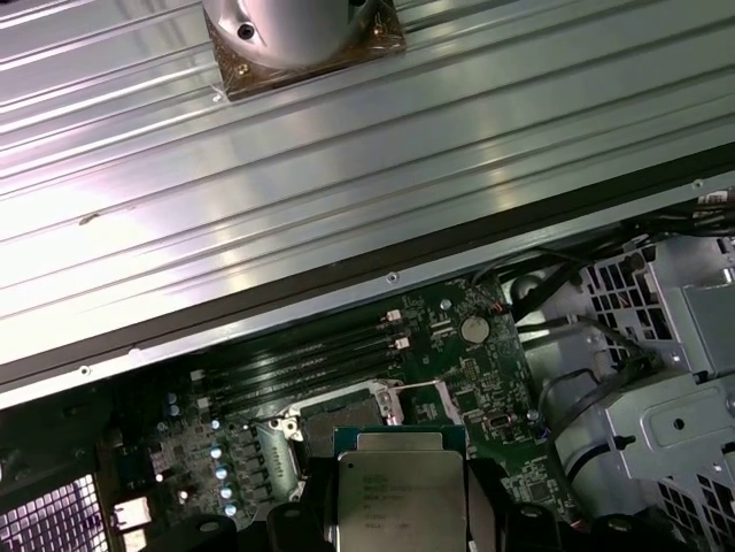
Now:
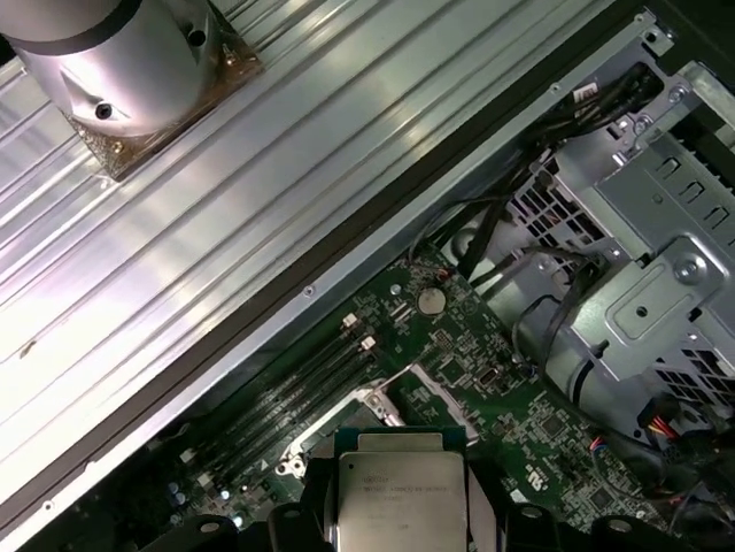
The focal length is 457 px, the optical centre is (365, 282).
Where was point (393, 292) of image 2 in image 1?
[442, 306]
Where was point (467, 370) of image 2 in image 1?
[481, 407]
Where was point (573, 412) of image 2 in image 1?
[564, 487]
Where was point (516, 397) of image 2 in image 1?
[516, 450]
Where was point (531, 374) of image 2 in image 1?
[540, 435]
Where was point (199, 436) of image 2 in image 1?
[213, 361]
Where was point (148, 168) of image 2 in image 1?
[262, 99]
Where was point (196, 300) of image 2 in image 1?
[257, 238]
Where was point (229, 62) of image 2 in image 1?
[375, 32]
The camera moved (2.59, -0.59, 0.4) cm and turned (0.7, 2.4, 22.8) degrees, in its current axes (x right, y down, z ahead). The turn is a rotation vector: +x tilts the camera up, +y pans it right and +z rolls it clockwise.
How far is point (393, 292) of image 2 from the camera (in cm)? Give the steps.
In image 1: (442, 306)
Lens distortion: small
Corrected for the turn = (442, 306) rotated by (-0.7, -2.4, -22.8) degrees = (427, 283)
Parallax in x = 427 - 393 = 34 px
Pixels from centre = 427 - 365 = 62 px
Depth = (focal length · move right - pixels from centre · move ahead) / parallax = (457 · 2.59 - 62 · 0.4) / 34 = (1183.63 - 24.8) / 34 = 1158.83 / 34 = 34.1 cm
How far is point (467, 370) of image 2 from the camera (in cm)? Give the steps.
In image 1: (481, 407)
Lens distortion: small
Corrected for the turn = (481, 407) rotated by (-0.7, -2.4, -22.8) degrees = (502, 361)
Parallax in x = 502 - 467 = 35 px
Pixels from centre = 502 - 365 = 137 px
Depth = (focal length · move right - pixels from centre · move ahead) / parallax = (457 · 2.59 - 137 · 0.4) / 35 = (1183.63 - 54.8) / 35 = 1128.83 / 35 = 32.3 cm
